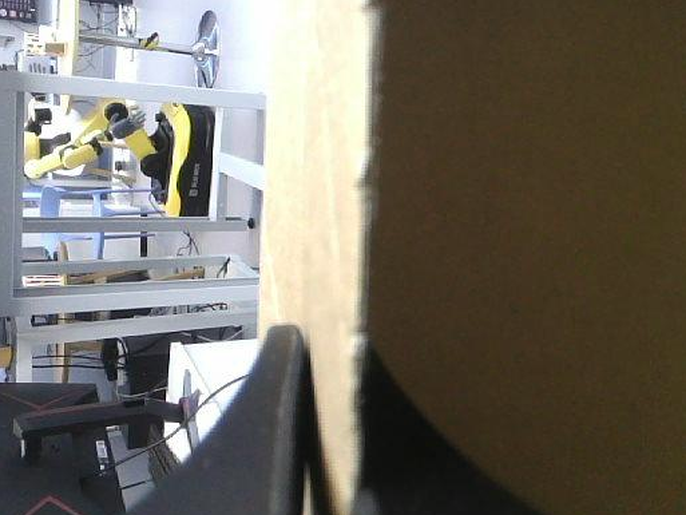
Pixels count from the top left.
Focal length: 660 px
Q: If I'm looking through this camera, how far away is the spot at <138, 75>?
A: Its depth is about 4.797 m.
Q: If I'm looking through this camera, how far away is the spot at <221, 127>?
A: Its depth is about 3.169 m.
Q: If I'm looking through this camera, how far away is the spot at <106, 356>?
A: Its depth is about 2.472 m.
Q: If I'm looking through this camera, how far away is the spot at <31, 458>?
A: Its depth is about 1.489 m.
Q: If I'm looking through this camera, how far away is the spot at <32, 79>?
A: Its depth is about 1.558 m.
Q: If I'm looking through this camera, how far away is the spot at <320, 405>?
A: Its depth is about 0.098 m.
